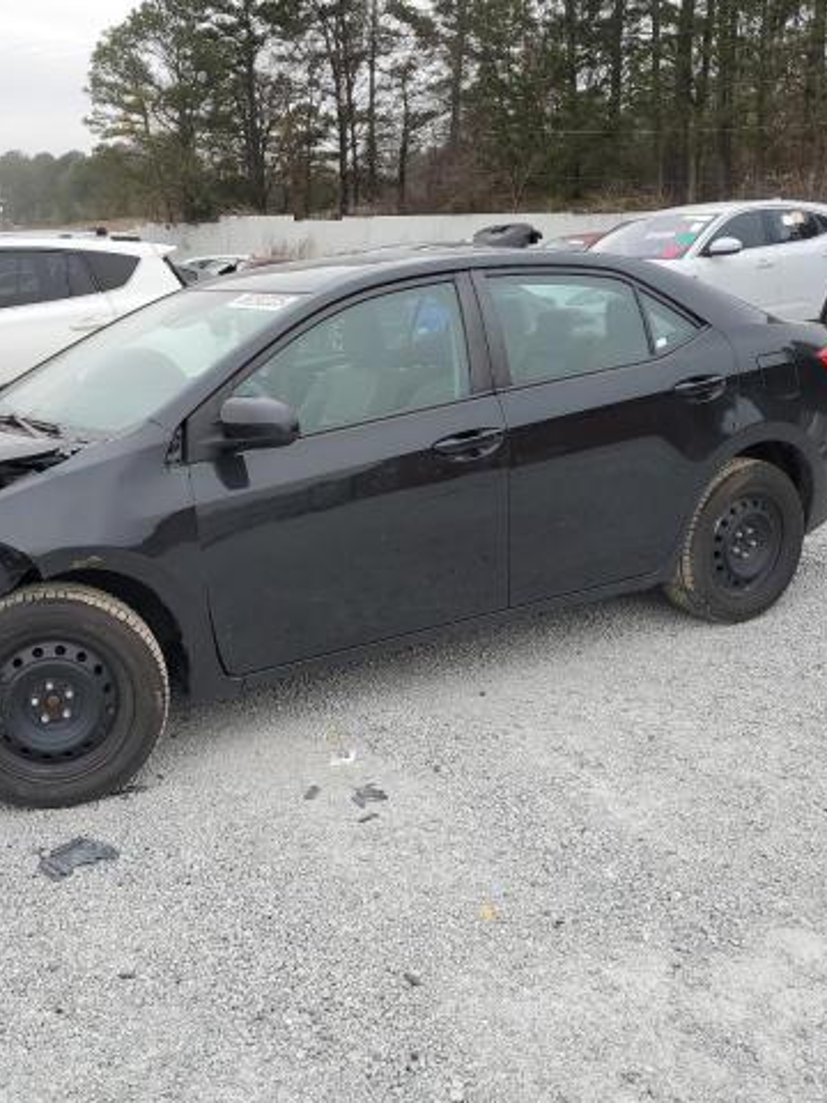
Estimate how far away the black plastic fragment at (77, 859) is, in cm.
355.7
